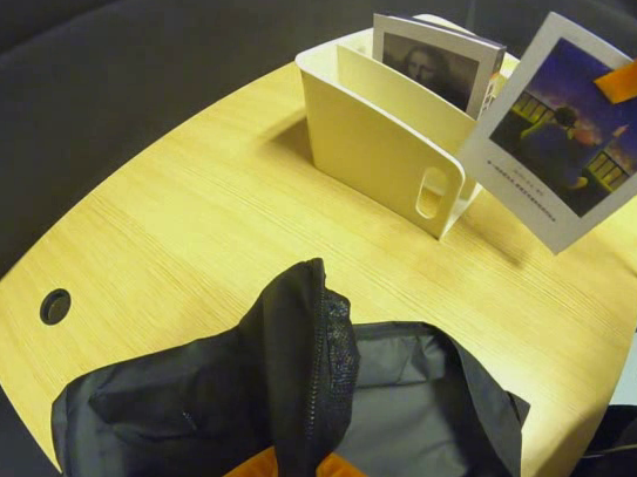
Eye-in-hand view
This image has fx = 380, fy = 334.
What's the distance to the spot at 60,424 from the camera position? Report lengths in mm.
Around 265mm

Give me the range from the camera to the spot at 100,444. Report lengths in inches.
Around 10in

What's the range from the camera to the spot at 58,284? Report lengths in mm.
Around 456mm

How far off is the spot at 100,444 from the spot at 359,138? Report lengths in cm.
Around 47cm

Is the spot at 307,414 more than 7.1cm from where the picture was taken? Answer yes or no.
Yes

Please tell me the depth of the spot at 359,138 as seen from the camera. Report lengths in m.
Around 0.43m

